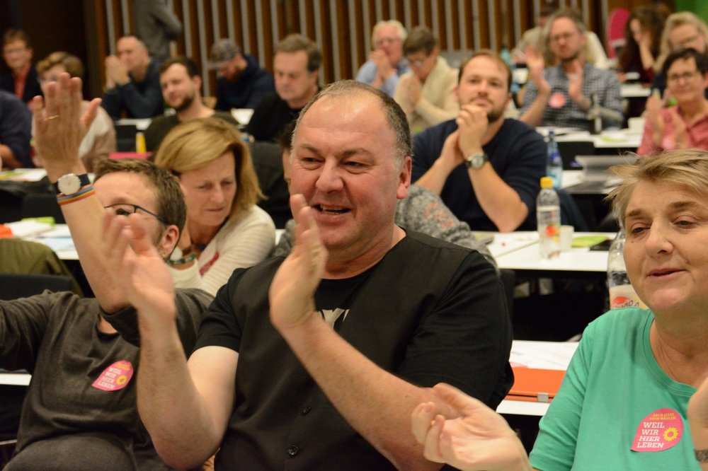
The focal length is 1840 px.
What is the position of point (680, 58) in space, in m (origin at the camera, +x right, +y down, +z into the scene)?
(2.02, -1.10, 11.40)

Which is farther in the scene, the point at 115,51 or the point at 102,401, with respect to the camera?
the point at 115,51

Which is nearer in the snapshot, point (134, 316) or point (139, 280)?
point (139, 280)

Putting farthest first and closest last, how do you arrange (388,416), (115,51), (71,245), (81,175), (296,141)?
1. (115,51)
2. (71,245)
3. (81,175)
4. (296,141)
5. (388,416)

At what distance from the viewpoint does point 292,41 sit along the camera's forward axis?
1249cm

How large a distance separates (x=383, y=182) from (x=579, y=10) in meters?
20.7

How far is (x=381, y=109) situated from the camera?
146 inches

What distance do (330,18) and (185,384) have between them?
2158cm

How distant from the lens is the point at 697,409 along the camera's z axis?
2.89m

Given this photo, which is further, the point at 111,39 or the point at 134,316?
the point at 111,39

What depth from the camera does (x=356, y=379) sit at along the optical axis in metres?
3.15

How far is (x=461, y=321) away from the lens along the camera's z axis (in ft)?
11.6

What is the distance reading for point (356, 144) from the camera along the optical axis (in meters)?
3.62

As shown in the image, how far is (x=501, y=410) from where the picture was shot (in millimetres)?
4258

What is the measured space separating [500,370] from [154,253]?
0.72 m

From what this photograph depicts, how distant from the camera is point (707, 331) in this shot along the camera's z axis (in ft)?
10.8

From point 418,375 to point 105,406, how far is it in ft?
3.94

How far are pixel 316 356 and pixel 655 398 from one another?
63 cm

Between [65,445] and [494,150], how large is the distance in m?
4.62

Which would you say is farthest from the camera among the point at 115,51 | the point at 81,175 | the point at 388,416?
the point at 115,51

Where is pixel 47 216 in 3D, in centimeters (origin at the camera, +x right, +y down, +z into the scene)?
(-159, -10, 958)

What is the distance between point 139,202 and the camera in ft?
15.4

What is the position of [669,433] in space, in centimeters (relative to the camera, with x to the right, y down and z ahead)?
(55, 35, 323)
